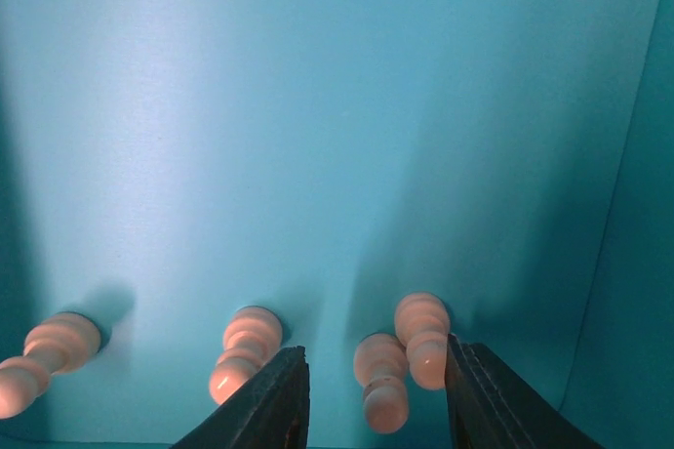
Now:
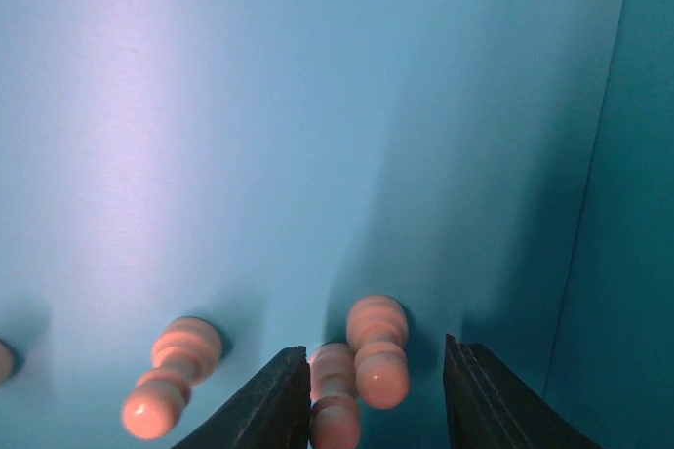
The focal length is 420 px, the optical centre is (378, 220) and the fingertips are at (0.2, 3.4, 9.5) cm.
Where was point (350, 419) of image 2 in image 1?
[399, 397]
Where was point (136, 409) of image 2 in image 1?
[220, 380]
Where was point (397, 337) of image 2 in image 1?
[439, 328]
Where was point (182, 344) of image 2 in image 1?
[252, 329]
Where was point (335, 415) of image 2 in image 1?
[385, 394]
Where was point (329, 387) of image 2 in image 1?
[378, 371]
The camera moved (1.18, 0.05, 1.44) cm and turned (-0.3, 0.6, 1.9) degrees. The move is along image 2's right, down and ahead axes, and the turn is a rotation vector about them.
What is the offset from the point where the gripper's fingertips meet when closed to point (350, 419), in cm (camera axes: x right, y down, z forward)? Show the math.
In image 1: (399, 397)
Lens distortion: small
With the camera's turn undone = (399, 397) rotated by (0.3, -0.6, -1.9) degrees = (400, 394)
Parallax in x = 400 - 350 = 50 px
Pixels from centre = 400 - 378 = 22 px
Depth = (focal length * move right - pixels from centre * move ahead) / parallax = (420 * 1.18 - 22 * 1.44) / 50 = (495.6 - 31.68) / 50 = 463.92 / 50 = 9.3 cm
Right of the camera = (x - centre x) * depth / focal length = (350 - 378) * 9.3 / 420 = -0.6 cm
Down from the camera = (y - centre y) * depth / focal length = (419 - 220) * 9.3 / 420 = 4.4 cm
Offset = (right, down, depth) - fingertips = (-0.6, 4.4, 9.3) - (0.2, 3.4, 9.5) = (-0.8, 1.0, -0.2) cm
Between the fingers? yes
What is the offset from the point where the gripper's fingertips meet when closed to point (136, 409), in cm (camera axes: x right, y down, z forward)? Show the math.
In image 1: (220, 380)
Lens distortion: small
With the camera's turn undone = (220, 380) rotated by (0.3, -0.6, -1.9) degrees = (221, 383)
Parallax in x = 221 - 136 = 85 px
Pixels from centre = 221 - 378 = -157 px
Depth = (focal length * move right - pixels from centre * move ahead) / parallax = (420 * 1.18 - (-157) * 1.44) / 85 = (495.6 - (-226.08)) / 85 = 721.68 / 85 = 8.5 cm
Right of the camera = (x - centre x) * depth / focal length = (136 - 378) * 8.5 / 420 = -4.9 cm
Down from the camera = (y - centre y) * depth / focal length = (409 - 220) * 8.5 / 420 = 3.8 cm
Offset = (right, down, depth) - fingertips = (-4.9, 3.8, 8.5) - (0.2, 3.4, 9.5) = (-5.1, 0.4, -1.0) cm
Between the fingers? no
